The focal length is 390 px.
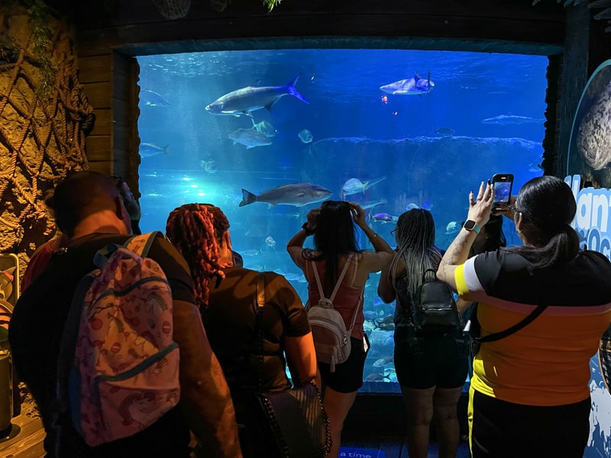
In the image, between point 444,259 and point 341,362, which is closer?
point 444,259

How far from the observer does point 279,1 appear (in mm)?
3482

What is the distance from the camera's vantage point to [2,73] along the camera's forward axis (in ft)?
10.0

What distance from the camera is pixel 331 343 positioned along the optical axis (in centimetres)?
244

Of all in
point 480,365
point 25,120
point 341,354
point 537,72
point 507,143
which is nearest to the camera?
point 480,365

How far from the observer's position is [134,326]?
1.02 metres

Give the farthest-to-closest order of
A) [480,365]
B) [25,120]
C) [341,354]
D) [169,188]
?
1. [169,188]
2. [25,120]
3. [341,354]
4. [480,365]

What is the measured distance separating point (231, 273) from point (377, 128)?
106 feet

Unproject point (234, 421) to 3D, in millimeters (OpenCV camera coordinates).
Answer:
(-214, 584, 1192)

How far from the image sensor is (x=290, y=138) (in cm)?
2978

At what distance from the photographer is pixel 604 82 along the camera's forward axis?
276cm

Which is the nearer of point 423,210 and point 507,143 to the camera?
point 423,210

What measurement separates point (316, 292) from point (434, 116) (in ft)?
111

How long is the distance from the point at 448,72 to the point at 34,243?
80.4 ft

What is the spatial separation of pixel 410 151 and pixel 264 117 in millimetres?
10558

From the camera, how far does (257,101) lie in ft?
33.8

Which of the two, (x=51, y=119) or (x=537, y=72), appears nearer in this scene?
(x=51, y=119)

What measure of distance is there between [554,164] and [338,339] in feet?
8.94

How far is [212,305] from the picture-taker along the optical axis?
1555 mm

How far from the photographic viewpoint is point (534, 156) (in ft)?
92.2

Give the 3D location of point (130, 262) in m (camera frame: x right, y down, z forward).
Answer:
(-0.46, 0.09, 1.04)

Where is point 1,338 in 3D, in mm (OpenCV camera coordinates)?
(-2017, 726, 2611)

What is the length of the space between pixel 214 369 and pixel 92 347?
33cm
